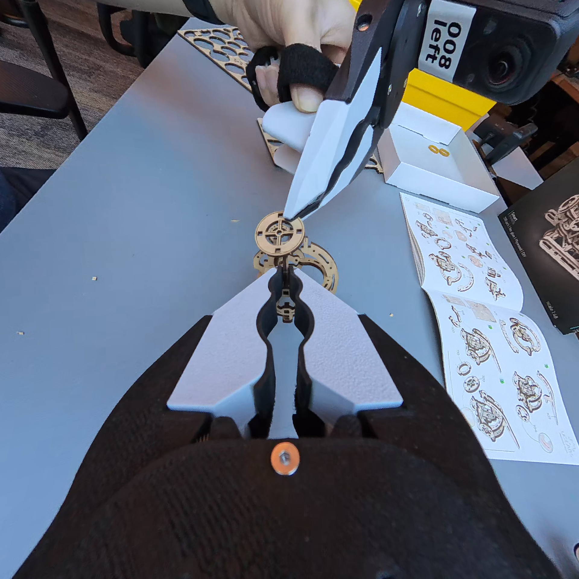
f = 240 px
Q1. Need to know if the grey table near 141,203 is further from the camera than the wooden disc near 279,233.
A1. yes

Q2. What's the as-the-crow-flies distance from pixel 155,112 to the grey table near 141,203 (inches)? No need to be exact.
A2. 5 inches

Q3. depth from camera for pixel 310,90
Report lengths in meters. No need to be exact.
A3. 0.14 meters

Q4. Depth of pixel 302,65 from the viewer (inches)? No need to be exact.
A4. 5 inches

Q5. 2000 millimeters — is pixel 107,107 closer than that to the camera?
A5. yes

